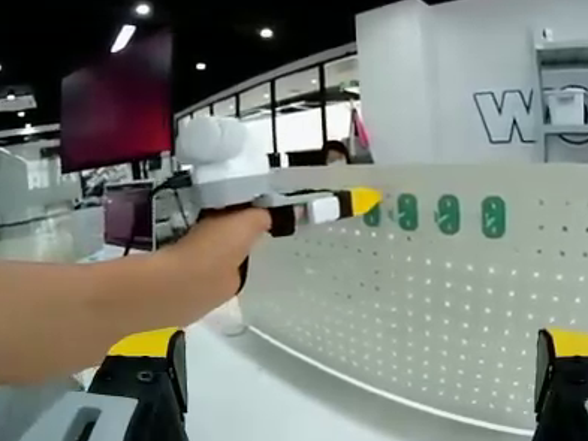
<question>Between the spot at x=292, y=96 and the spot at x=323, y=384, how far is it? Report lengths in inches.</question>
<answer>178 in.</answer>
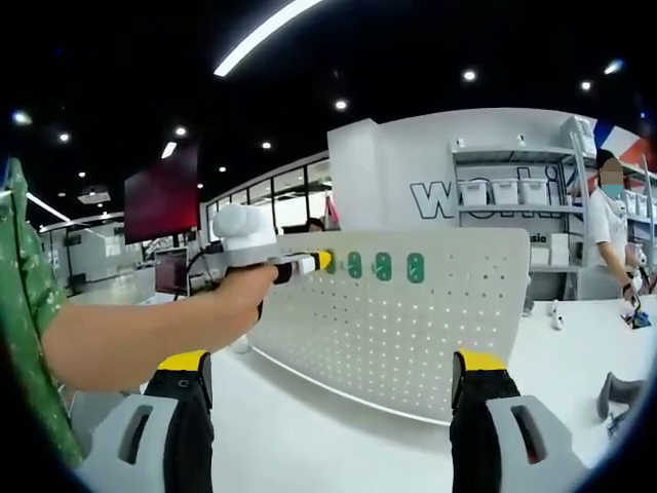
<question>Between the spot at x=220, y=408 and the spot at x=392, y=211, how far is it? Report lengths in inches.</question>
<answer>109 in.</answer>
